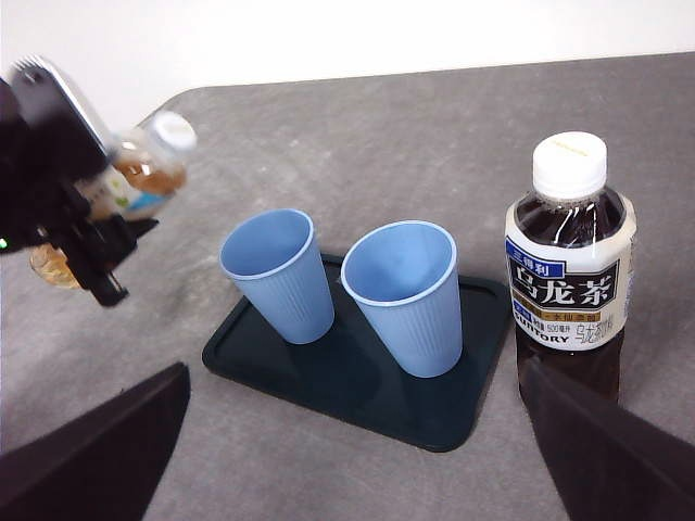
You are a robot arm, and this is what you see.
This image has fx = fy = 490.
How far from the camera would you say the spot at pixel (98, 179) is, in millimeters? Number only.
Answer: 320
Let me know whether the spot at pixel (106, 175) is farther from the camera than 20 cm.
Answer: yes
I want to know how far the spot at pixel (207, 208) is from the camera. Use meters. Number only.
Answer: 0.651
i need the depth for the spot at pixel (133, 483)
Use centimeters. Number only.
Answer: 9.7
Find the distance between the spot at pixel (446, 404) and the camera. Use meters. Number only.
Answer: 0.359
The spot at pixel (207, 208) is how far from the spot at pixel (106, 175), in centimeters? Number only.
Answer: 32.7
